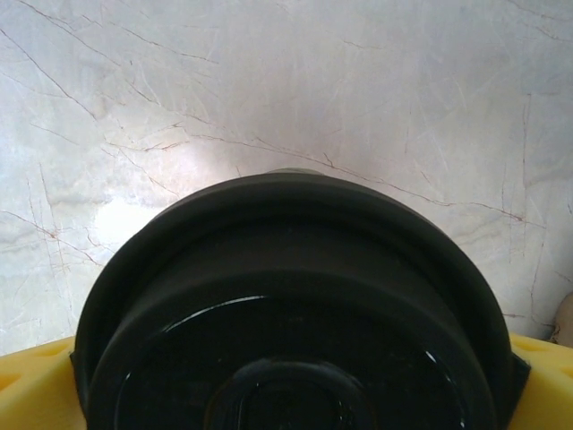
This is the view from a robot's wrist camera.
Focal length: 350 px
Prompt: is point (x=527, y=114) closer than 8in to the camera
A. Yes
B. No
Response: A

Prompt: What's the depth to point (x=548, y=229)?
A. 14.8in
B. 6.8in
C. 3.1in
D. 1.4in
Response: B

Prompt: What distance separates point (x=307, y=143) from the camera?
A. 6.5in
B. 10.6in
C. 28.3in
D. 17.3in
Response: A

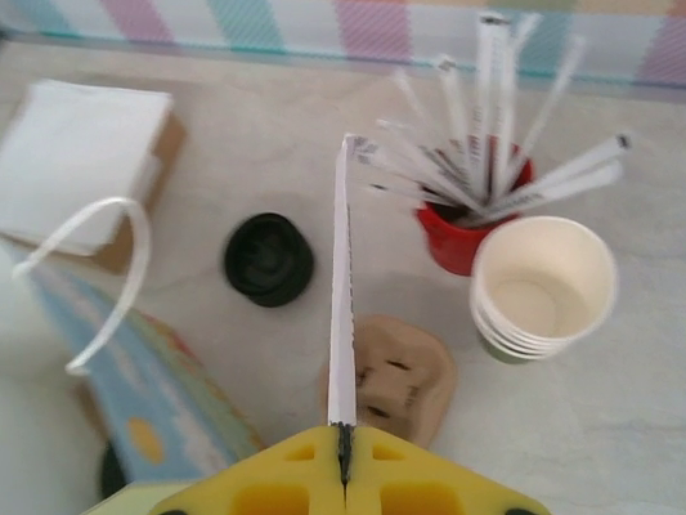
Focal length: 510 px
Prompt: is point (x=426, y=283) closer than 50in to the camera
A. No
B. Yes
Response: B

Prompt: What's the depth to point (x=112, y=222)?
A. 21.7in
B. 105.3in
C. 62.1in
D. 36.7in
Response: A

Prompt: What distance separates point (x=648, y=495) from the camera?
A. 8.5in
B. 16.8in
Response: B

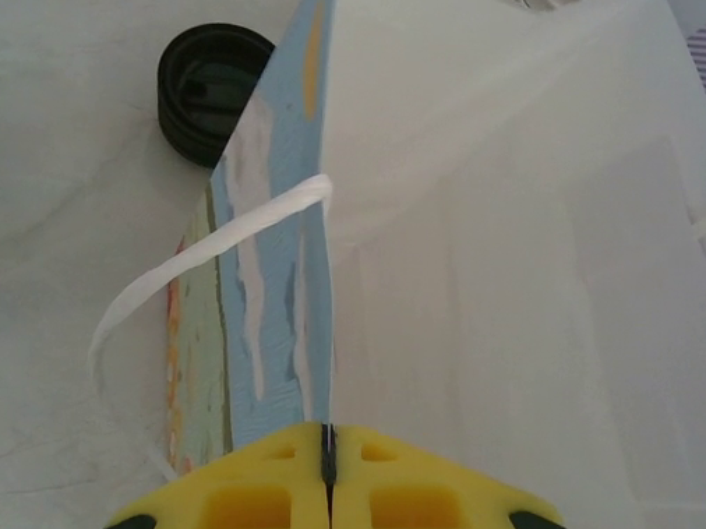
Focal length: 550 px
Prompt: is point (x=229, y=525) closer than 2in to the camera
A. Yes
B. No
Response: B

Prompt: What's the depth to point (x=78, y=419)?
A. 11.8in
B. 3.1in
C. 6.1in
D. 22.9in
Response: A

Prompt: What distance separates point (x=103, y=457) from the camera?
A. 7.1in
B. 11.8in
Response: B

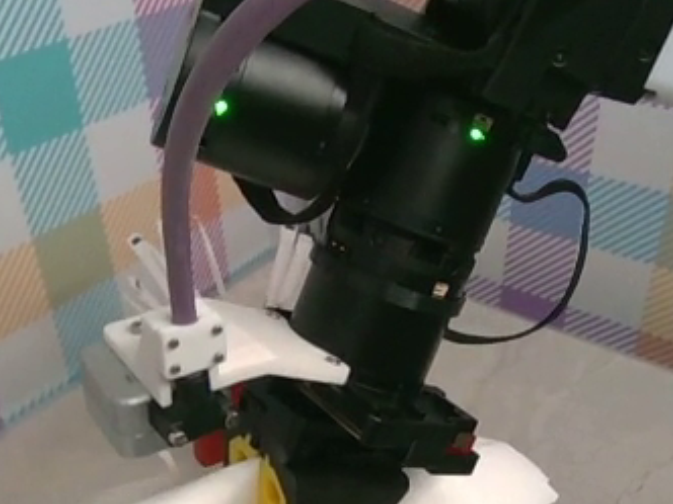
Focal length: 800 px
Prompt: is point (x=578, y=446) closer than 20in to the camera
A. Yes
B. No
Response: B

Prompt: What's the depth to point (x=353, y=310)?
A. 7.1in
B. 16.4in
C. 10.8in
D. 25.0in
Response: C

Prompt: What distance separates point (x=100, y=243) from the camera?
A. 12.5in
B. 33.9in
C. 20.6in
D. 55.9in
Response: B

